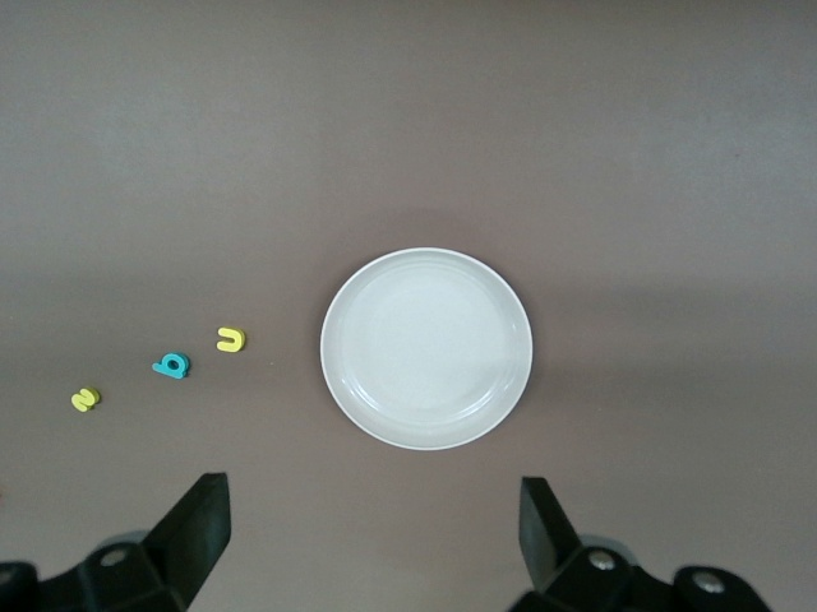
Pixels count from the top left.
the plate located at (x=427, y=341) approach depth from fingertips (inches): 12.5
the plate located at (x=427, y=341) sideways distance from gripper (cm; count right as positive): 2.9
